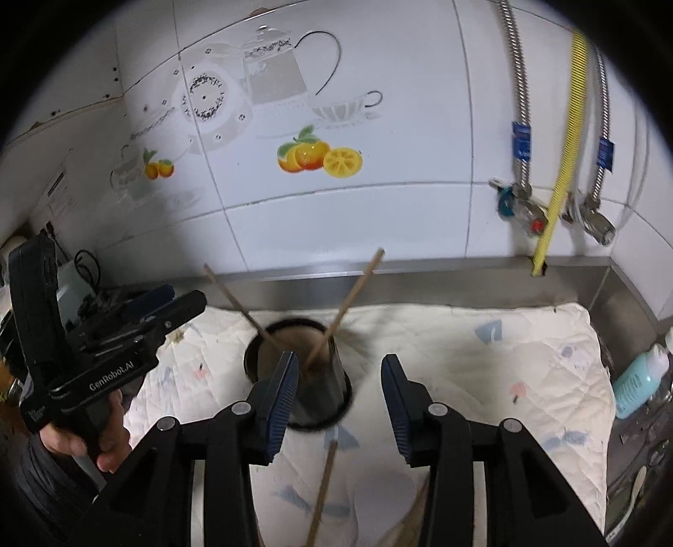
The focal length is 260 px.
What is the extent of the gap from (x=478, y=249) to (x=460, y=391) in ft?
0.64

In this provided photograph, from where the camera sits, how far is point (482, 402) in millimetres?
272

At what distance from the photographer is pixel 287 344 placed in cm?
30.3

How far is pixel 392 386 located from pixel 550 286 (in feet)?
1.26

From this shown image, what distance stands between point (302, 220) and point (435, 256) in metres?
0.19

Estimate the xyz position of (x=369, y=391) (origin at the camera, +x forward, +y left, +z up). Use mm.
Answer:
(324, -42, -135)

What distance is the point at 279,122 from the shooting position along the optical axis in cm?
24.5

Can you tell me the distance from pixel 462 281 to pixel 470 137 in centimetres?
19.1

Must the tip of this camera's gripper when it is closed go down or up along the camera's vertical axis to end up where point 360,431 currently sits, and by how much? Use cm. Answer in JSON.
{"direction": "down", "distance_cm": 13.8}

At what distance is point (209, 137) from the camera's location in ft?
0.84

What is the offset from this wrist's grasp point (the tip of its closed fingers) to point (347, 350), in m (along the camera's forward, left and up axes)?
(0.253, -0.013, -0.054)

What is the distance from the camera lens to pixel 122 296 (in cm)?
36.7

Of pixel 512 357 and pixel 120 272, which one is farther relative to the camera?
pixel 120 272

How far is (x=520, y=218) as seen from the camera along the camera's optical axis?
0.22m

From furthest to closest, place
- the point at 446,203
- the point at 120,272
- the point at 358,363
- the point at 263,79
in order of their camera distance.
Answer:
the point at 120,272 > the point at 358,363 > the point at 446,203 > the point at 263,79

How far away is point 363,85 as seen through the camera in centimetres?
20.8

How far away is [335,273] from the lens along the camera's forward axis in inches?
13.79

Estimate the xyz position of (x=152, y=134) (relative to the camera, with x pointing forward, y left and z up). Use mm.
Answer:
(247, 265, 222)

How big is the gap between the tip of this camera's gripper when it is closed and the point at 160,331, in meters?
0.12

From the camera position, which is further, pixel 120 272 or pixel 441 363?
pixel 120 272

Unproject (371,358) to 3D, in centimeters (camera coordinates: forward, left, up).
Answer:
(36.5, -4.9, -9.9)

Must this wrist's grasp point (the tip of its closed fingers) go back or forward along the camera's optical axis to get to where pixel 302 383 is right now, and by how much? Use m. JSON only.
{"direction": "forward", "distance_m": 0.103}

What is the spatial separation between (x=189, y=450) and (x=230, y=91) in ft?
1.10

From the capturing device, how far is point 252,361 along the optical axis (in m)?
0.27

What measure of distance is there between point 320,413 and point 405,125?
337 millimetres

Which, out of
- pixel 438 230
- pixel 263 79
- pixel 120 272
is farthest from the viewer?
pixel 120 272

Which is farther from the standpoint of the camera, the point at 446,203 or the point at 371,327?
the point at 371,327
